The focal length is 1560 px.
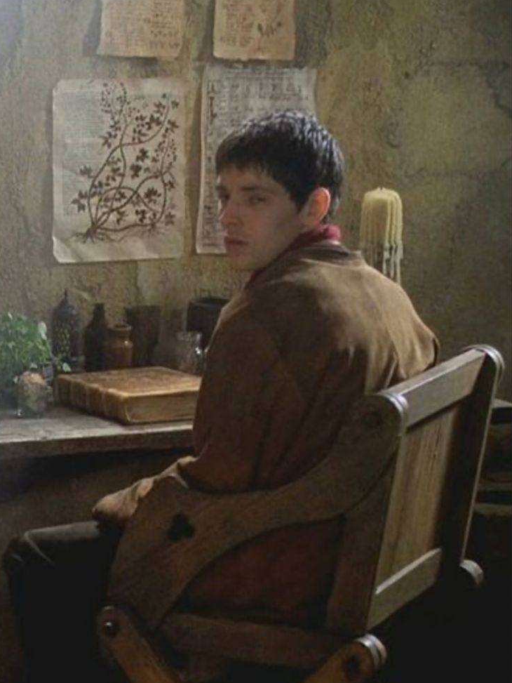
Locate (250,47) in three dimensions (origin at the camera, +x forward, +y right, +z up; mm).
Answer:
(3808, -13, 718)

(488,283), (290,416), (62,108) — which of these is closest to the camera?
(290,416)

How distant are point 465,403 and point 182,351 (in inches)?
37.7

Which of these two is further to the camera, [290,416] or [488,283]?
[488,283]

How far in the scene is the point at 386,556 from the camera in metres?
2.69

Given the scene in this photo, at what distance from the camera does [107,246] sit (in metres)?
3.72

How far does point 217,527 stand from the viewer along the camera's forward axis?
2.68 metres

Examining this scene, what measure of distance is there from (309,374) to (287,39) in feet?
4.71

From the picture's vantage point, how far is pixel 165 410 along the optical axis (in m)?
3.38

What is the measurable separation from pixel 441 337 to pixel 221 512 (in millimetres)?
1707

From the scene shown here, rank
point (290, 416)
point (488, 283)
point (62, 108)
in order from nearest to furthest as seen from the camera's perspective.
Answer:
1. point (290, 416)
2. point (62, 108)
3. point (488, 283)

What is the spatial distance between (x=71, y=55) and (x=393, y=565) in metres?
1.50

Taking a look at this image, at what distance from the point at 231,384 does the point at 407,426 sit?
0.32 meters

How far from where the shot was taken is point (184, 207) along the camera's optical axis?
3816mm

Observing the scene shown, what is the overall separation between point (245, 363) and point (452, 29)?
1.72 m

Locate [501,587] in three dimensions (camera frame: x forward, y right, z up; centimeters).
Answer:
(382, 60, -60)

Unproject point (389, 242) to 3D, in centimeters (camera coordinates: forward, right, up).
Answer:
(382, 33, 24)

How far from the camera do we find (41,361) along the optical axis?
349cm

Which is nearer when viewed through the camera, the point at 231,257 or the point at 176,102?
the point at 231,257

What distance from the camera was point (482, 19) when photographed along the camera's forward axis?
412cm

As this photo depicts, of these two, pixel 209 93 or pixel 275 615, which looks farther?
pixel 209 93

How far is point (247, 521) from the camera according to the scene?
8.70 feet

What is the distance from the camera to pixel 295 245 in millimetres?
2867
